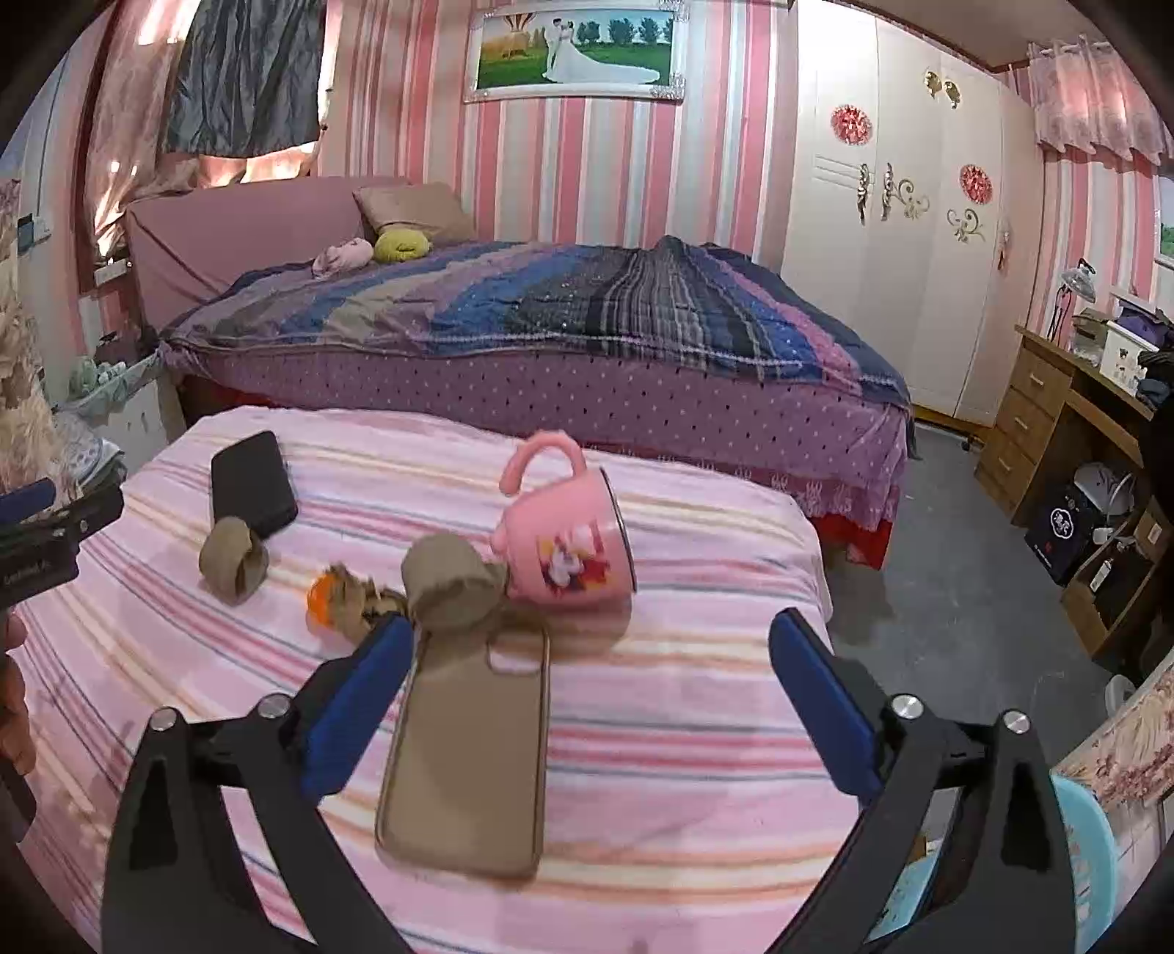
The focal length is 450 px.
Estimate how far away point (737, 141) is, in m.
1.940
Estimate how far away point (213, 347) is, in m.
0.908
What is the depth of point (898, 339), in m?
1.798
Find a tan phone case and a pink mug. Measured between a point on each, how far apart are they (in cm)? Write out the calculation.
Tan phone case: pixel (462, 800), depth ~ 16.3 cm
Pink mug: pixel (560, 538), depth ~ 23.7 cm
Difference in the image plane ~ 12.3 cm
Depth difference = 23.7 - 16.3 = 7.4 cm
Straight-line distance = sqrt(difference in the image plane**2 + depth difference**2) = sqrt(12.3**2 + 7.4**2) = 14.4 cm
